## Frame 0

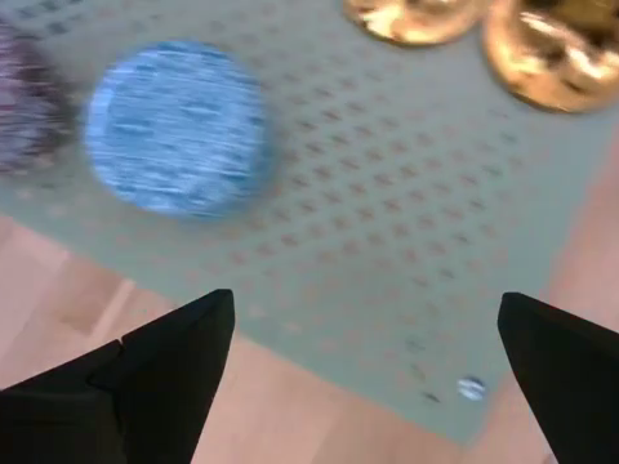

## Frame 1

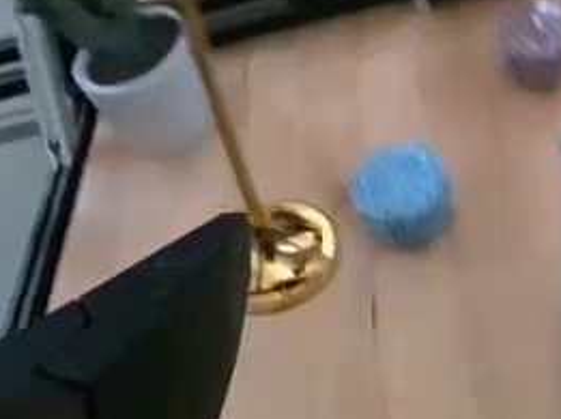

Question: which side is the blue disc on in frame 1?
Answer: Right.

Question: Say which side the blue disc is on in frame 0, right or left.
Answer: Left.

